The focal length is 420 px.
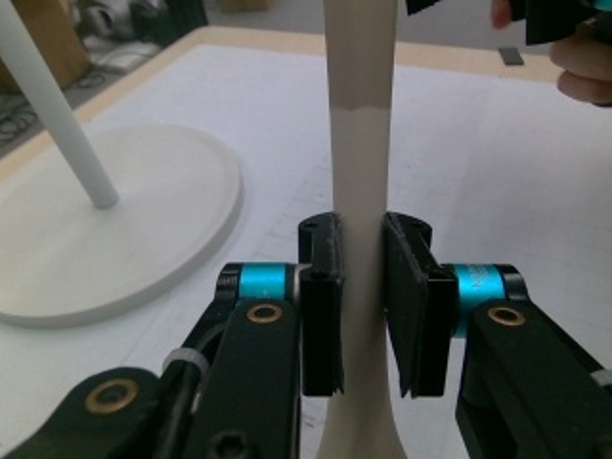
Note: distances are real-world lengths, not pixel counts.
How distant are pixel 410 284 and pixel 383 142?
34 millimetres

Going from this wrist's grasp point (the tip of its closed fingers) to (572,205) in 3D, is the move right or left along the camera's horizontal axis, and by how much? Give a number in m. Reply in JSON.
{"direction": "right", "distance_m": 0.174}

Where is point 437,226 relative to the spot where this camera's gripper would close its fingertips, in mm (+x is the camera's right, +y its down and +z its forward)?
(77, -9, 171)

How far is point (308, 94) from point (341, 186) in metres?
0.360

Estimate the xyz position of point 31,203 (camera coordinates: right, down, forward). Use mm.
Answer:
(-216, -20, 333)

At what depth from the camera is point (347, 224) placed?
0.301ft

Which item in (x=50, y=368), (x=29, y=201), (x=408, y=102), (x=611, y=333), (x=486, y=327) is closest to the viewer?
(x=486, y=327)

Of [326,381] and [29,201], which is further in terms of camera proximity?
[29,201]

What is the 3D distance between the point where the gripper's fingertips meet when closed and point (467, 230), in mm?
192

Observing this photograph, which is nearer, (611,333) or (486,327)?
(486,327)

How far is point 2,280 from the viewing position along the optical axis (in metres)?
0.279

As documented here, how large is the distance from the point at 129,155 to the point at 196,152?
59 millimetres

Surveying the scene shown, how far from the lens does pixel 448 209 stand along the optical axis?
294 mm

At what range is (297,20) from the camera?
2266 millimetres

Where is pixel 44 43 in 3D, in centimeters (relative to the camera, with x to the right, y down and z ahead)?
(-114.5, -81.9, 185.3)

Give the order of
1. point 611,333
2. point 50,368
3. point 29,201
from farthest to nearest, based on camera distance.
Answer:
point 29,201
point 50,368
point 611,333

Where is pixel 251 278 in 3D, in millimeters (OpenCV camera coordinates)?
(-10, 9, 81)

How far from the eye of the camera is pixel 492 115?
1.212ft

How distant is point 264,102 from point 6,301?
27.9cm

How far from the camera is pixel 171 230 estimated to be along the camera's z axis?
295 millimetres

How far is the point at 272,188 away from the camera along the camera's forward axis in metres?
0.332

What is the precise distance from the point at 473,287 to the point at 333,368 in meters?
0.029

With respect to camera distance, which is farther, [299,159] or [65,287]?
[299,159]

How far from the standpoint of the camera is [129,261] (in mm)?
279

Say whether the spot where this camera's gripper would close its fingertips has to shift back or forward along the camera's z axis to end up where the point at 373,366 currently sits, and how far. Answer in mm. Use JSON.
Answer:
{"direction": "back", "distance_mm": 18}

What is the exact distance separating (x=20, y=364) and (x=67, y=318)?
35 mm

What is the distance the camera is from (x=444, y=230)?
282mm
